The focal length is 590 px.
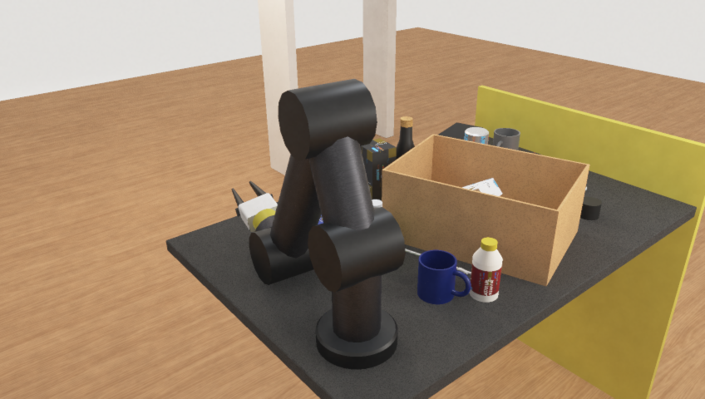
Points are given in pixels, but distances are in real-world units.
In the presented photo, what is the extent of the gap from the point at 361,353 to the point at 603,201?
87.4 centimetres

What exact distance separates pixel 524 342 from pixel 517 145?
795mm

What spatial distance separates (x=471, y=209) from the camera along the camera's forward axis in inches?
47.41

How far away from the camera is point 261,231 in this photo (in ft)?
3.788

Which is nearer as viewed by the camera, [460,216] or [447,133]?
[460,216]

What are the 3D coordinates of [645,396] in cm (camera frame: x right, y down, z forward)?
(87.7, 59.1, 176.2)

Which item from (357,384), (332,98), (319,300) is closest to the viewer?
(332,98)

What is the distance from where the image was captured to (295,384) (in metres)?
1.921

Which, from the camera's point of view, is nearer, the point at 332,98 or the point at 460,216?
the point at 332,98

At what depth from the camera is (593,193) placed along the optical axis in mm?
1556

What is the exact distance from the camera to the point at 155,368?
1993 mm

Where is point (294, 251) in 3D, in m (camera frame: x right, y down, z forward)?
(-0.111, 0.099, 1.127)

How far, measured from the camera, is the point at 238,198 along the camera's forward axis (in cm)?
131.8

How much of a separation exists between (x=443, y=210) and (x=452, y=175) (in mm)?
272

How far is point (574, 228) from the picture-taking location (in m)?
1.331

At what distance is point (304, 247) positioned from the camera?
44.52 inches

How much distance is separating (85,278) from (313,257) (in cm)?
187.9

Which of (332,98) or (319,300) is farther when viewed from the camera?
(319,300)

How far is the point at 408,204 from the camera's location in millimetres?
1284

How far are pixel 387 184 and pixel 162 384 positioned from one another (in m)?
1.138

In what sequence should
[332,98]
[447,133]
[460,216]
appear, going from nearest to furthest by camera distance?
[332,98]
[460,216]
[447,133]

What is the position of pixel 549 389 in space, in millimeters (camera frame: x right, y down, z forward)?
(634, 610, 1890)

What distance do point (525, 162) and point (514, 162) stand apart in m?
0.028
